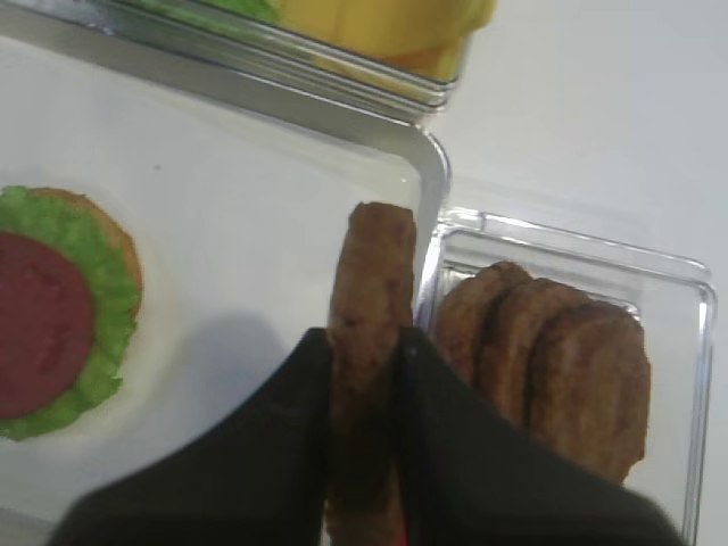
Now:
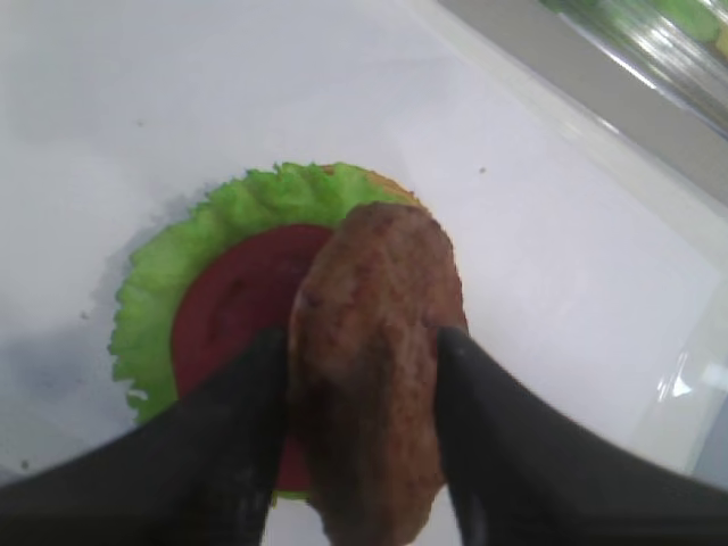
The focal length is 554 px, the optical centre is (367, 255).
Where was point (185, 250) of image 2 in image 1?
out of view
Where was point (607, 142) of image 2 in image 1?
[257, 120]
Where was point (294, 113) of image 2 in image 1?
out of view
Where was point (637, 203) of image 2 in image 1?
[292, 158]
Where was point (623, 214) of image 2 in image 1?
[283, 170]
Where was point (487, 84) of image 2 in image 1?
[148, 103]
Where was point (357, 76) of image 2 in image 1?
[43, 124]
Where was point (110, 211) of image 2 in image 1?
out of view
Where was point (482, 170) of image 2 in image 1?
[157, 165]
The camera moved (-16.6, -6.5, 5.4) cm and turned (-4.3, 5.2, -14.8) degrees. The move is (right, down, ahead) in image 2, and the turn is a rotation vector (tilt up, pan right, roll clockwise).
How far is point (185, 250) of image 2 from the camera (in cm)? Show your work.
In image 1: out of view, so can't triangulate
Estimated depth ≈ 17.6 cm
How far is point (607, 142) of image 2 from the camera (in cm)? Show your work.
In image 1: (257, 120)
Lens distortion: small
With the camera's turn undone = (257, 120) rotated by (4.3, -5.2, 14.8) degrees = (247, 41)
Shift in x = 247 - 607 = -360 px
Pixels from centre = 247 - 367 = -120 px
Depth = (focal length · move right - pixels from centre · move ahead) / shift = (554 · (-16.6) - (-120) · 5.4) / (-360) = (-9196.4 - (-648)) / (-360) = -8548.4 / (-360) = 23.7 cm
